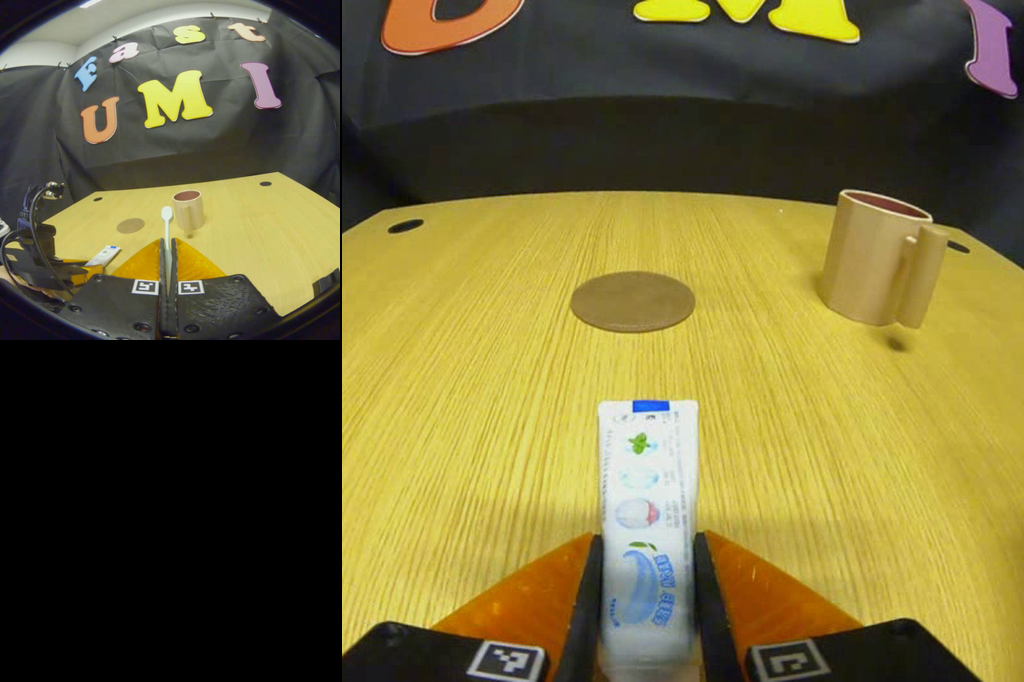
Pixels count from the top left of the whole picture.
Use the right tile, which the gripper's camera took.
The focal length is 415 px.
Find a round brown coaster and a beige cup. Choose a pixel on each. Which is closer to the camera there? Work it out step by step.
Round brown coaster: at (632, 302), depth ≈ 29.5 cm
Beige cup: at (876, 273), depth ≈ 25.6 cm
Depths: 25.6 < 29.5
Answer: beige cup
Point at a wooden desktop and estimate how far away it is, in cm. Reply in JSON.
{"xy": [372, 416], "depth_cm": 19.3}
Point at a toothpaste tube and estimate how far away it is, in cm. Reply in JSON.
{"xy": [648, 519], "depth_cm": 12.6}
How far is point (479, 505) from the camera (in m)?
0.157
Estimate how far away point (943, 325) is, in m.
0.296
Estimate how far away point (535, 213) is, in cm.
48.3
